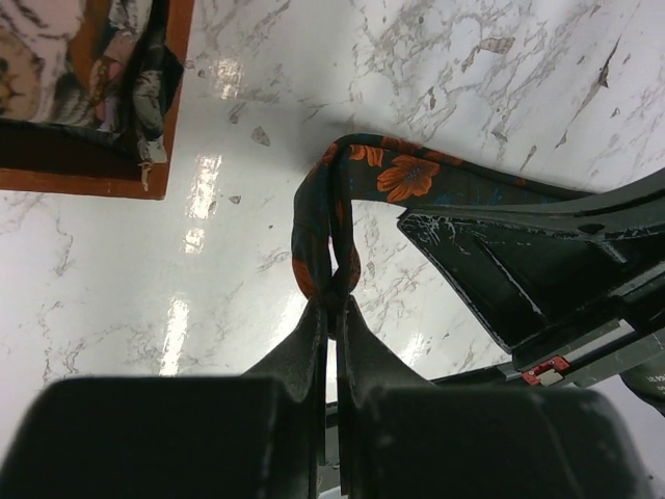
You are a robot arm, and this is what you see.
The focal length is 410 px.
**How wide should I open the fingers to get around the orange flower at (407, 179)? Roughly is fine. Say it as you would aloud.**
Thirty-one millimetres

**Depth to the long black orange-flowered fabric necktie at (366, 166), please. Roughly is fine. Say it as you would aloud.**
Two hundred ten millimetres

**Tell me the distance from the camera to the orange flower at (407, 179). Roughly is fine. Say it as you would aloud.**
Two hundred thirty-three millimetres

